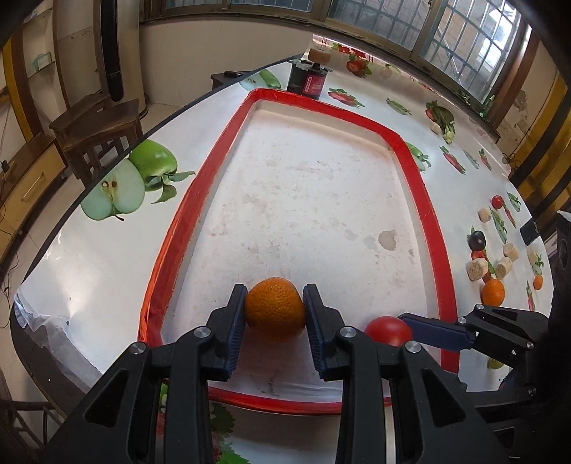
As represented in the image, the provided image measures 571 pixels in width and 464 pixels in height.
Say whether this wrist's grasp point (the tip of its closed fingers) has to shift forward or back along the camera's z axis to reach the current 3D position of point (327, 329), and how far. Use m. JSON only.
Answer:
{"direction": "back", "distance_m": 0.051}

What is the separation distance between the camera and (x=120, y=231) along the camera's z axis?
132 mm

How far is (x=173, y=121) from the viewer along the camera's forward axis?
18.3 cm

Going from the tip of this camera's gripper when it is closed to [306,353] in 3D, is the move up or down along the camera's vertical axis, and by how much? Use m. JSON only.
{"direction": "down", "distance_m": 0.038}

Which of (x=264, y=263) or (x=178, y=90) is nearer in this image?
(x=264, y=263)

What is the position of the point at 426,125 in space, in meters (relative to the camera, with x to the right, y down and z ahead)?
(0.389, -0.277, 0.412)

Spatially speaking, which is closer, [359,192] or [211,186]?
[211,186]

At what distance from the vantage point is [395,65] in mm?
842

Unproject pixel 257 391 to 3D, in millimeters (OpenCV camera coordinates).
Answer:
(-9, 90, 102)

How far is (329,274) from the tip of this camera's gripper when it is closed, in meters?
0.044

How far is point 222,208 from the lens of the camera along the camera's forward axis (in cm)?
16.2

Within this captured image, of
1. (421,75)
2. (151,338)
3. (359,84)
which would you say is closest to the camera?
(151,338)

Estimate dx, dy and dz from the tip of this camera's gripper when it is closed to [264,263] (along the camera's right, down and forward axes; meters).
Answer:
(-0.006, -0.015, 0.015)

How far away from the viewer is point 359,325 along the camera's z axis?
133 millimetres

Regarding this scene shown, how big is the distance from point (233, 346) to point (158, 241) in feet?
0.318

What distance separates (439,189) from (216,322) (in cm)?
33.2

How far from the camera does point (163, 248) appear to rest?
0.107 m

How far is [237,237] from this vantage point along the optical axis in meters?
0.152

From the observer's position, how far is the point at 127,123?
2.138 feet

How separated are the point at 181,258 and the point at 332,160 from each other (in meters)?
0.177

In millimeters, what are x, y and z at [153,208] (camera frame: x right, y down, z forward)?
(-92, -20, 149)

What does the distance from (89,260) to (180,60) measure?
1.821 m

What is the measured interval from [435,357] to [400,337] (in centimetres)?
6.8

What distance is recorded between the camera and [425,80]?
0.821 meters

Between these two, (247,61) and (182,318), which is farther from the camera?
(247,61)

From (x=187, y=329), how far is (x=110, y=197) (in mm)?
116

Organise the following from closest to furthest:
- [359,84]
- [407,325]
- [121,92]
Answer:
[407,325]
[359,84]
[121,92]
